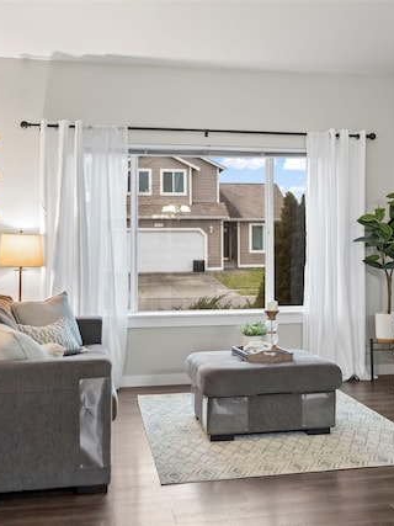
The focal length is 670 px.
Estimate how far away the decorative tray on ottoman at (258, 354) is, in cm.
442.6
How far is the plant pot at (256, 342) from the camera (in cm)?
550.4
